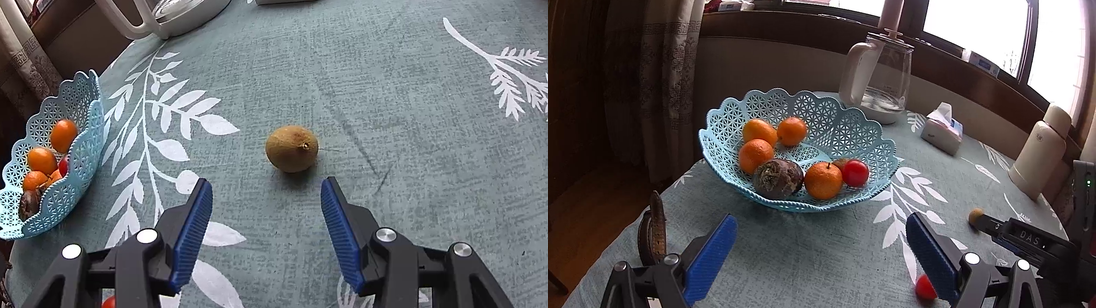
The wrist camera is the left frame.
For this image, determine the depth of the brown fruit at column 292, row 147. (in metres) The brown fruit at column 292, row 147 sits about 0.141m away.
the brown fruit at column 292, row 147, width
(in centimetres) About 2.9cm across.
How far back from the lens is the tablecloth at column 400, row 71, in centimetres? 17.0cm.
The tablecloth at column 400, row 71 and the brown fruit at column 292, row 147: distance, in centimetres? The distance is about 9.7cm.
